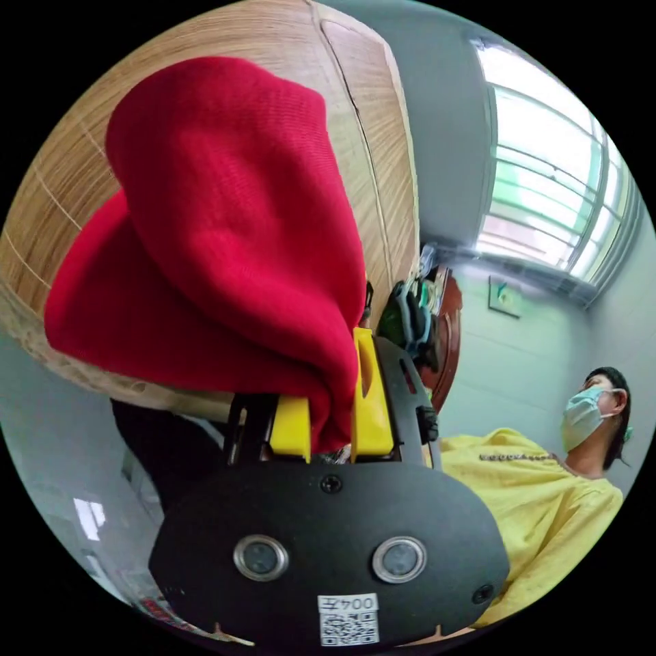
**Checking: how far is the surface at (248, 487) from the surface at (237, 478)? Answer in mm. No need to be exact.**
5 millimeters

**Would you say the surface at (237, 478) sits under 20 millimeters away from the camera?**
No

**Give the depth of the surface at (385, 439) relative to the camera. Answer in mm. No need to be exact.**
65 millimeters

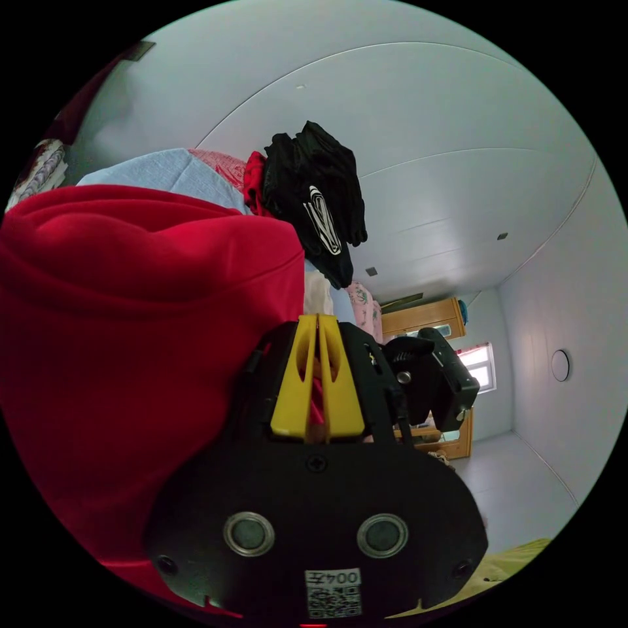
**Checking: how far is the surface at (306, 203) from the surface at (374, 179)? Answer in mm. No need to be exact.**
530 millimeters

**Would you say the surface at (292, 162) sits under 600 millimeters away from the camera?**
Yes

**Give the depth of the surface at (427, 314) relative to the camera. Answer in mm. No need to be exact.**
2320 millimeters

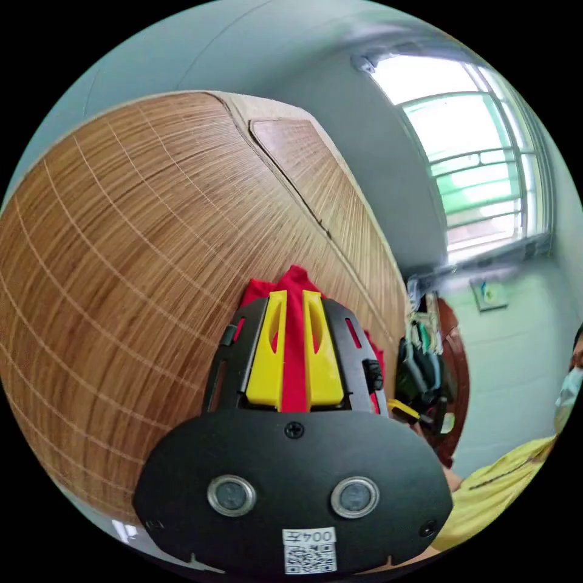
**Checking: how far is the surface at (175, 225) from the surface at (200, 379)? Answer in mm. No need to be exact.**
191 millimeters

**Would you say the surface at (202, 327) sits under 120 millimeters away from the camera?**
No

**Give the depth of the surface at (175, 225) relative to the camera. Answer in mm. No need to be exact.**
177 millimeters

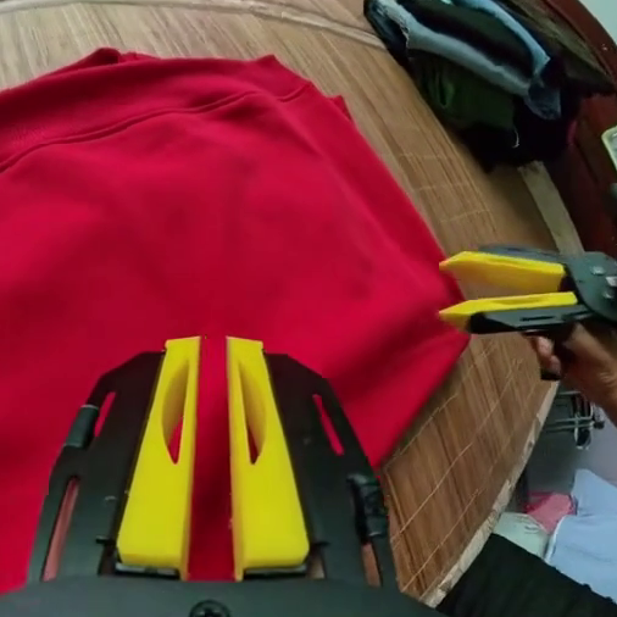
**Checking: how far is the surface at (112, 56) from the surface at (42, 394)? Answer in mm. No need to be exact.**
277 millimeters

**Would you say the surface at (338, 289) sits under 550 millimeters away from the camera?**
Yes

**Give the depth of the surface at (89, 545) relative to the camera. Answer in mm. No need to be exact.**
47 millimeters

